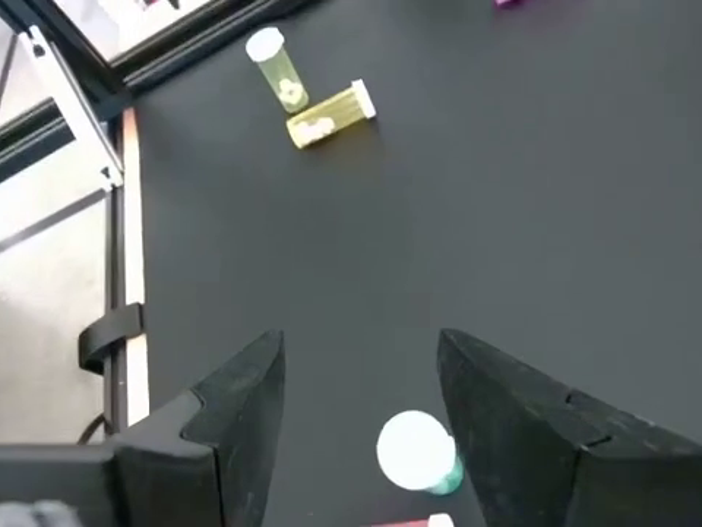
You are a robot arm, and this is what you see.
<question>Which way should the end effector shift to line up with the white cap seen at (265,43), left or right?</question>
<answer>Left.</answer>
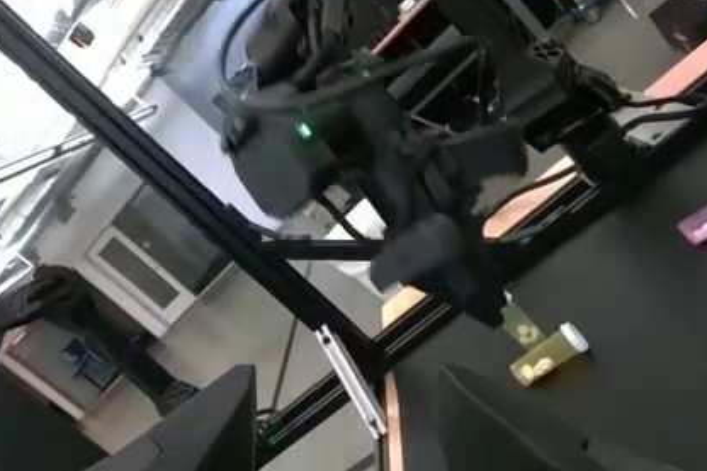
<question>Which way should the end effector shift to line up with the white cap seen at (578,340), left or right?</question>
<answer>Right.</answer>
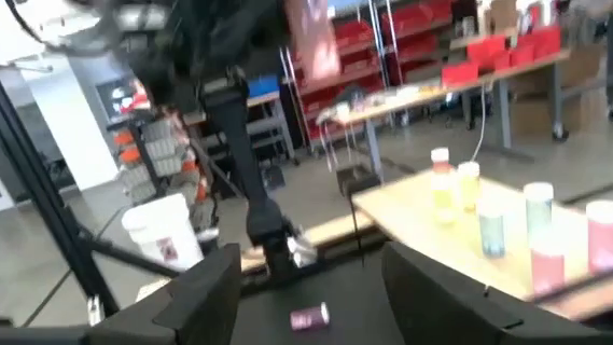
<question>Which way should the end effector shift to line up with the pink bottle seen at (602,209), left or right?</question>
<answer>Right.</answer>
